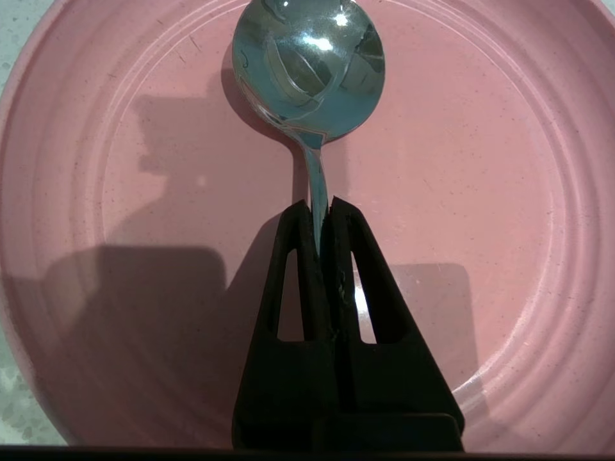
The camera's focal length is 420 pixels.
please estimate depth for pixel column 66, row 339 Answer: Depth: 4.4 inches.
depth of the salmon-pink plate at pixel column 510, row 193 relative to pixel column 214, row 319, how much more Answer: 0.8 inches farther.
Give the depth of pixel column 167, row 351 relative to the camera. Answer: The camera is 4.8 inches from pixel column 167, row 351.
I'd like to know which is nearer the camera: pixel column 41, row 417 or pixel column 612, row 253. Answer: Looks like pixel column 41, row 417.
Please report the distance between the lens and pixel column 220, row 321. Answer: Approximately 4.9 inches.
